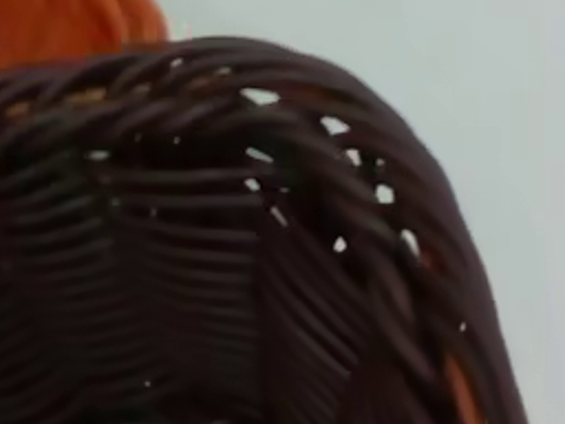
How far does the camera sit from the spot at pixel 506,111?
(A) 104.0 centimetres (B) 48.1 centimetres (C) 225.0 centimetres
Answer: B
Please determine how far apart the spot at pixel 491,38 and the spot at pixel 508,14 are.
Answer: 1.8 centimetres.
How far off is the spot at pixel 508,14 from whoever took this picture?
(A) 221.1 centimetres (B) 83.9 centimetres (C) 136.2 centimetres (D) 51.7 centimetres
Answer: D
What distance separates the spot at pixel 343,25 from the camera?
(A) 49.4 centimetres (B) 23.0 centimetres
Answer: A
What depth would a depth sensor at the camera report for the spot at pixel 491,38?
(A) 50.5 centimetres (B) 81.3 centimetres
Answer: A
